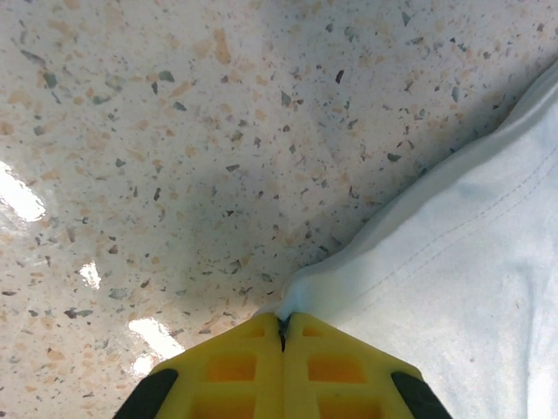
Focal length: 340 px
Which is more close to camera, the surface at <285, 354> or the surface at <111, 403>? the surface at <285, 354>
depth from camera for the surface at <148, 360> 99 mm
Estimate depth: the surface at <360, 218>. 103 mm
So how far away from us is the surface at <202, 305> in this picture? 98 mm
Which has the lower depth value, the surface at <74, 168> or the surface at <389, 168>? the surface at <74, 168>
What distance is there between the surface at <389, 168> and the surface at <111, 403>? 108 mm
